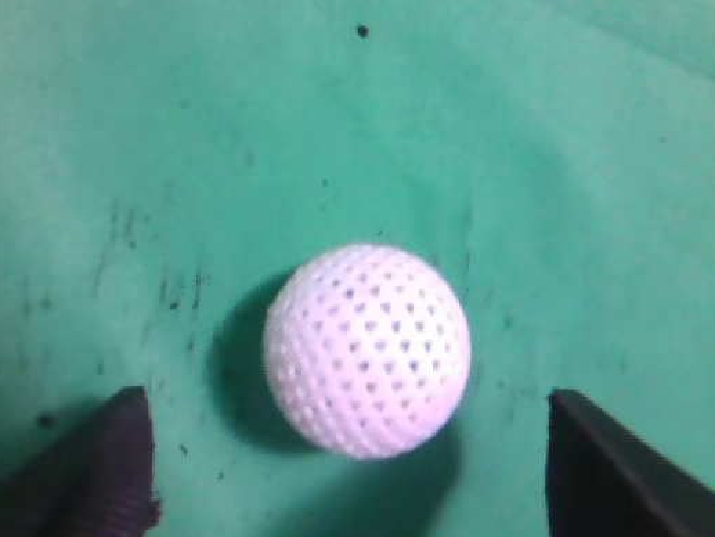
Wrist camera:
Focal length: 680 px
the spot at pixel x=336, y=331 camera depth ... 12.0 cm.
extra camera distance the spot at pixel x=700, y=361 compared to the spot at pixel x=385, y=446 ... 3.4 cm.
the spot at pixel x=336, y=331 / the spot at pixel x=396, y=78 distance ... 6.2 cm.
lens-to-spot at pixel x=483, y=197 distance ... 15.3 cm.
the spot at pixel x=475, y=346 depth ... 15.7 cm.
